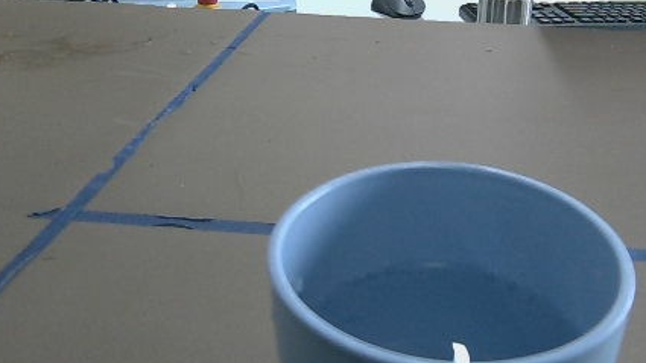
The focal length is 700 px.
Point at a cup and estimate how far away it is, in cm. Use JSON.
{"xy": [455, 296], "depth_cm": 19.4}
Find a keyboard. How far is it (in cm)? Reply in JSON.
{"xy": [616, 15], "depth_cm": 107.3}
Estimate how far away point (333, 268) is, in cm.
18.1
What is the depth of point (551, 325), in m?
0.18
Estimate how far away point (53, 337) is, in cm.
27.7
